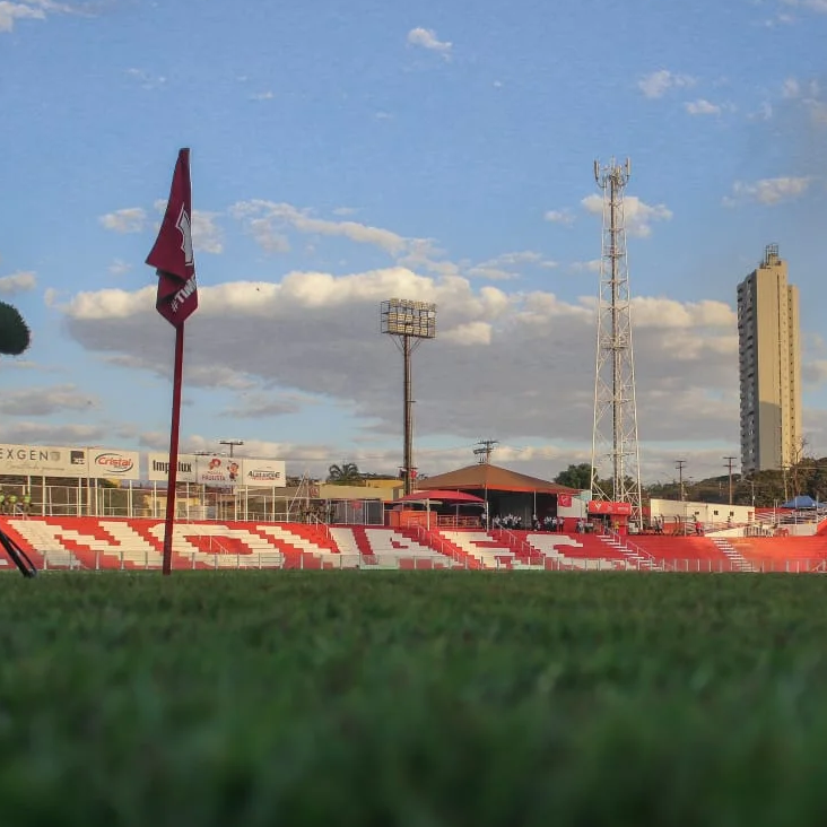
Q: Estimate the physical length of the corner flag pole at (175,313) from the picture.
a. 2.50m b. 4.08m c. 1.53m
A: c.
Q: Guess how far the corner flag pole at (175,313) is from the lens.
a. 2.29m b. 4.68m
A: b.
